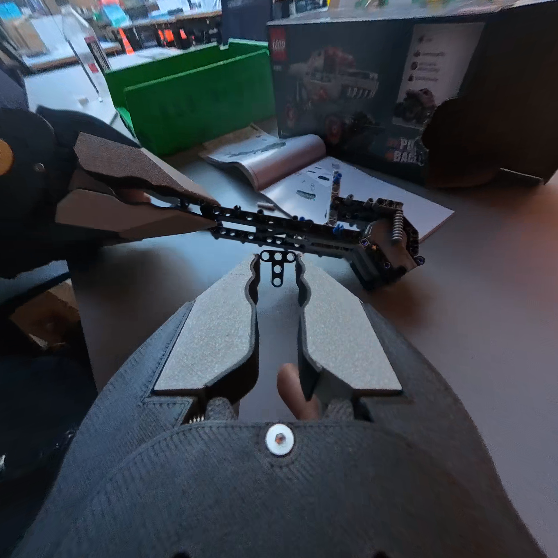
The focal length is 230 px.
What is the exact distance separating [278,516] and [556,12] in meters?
0.331

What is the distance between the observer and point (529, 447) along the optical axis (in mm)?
130

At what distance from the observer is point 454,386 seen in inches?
5.98

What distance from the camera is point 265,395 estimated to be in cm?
16.2

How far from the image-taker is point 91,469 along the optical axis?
1.90 inches

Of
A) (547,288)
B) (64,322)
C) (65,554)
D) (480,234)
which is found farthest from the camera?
(64,322)

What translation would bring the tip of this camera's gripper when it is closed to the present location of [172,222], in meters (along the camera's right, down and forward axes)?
(-0.074, -0.025, 0.011)

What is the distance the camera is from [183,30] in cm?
349.2

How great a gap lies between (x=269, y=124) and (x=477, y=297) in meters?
0.462

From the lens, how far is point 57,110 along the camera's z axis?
0.521 ft

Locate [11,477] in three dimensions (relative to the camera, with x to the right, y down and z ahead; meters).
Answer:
(-0.218, 0.161, 0.191)

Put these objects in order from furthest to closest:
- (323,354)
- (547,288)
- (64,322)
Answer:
(64,322) → (547,288) → (323,354)

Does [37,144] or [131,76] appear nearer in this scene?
[37,144]

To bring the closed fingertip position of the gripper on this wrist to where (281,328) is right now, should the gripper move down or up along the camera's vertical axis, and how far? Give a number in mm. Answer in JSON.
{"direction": "down", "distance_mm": 54}

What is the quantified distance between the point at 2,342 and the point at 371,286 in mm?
584

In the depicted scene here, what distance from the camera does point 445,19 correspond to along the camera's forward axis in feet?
0.632

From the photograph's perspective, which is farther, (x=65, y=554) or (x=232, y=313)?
(x=232, y=313)

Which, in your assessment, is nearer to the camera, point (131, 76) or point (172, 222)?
point (172, 222)

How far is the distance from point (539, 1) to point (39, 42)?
4.956 metres

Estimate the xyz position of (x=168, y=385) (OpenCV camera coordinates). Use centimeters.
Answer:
(-3.0, 2.9, 6.4)

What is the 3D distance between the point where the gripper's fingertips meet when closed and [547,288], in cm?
21.6

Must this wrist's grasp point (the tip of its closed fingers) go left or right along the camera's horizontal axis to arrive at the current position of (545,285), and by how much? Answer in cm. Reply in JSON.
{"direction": "right", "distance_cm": 21.4}

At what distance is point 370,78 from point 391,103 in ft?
0.118

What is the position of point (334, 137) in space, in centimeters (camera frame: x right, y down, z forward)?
(7.9, -20.0, 33.2)

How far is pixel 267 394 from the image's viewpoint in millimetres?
162

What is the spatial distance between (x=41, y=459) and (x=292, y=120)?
49.8cm

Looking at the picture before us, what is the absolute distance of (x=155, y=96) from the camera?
14.05 inches
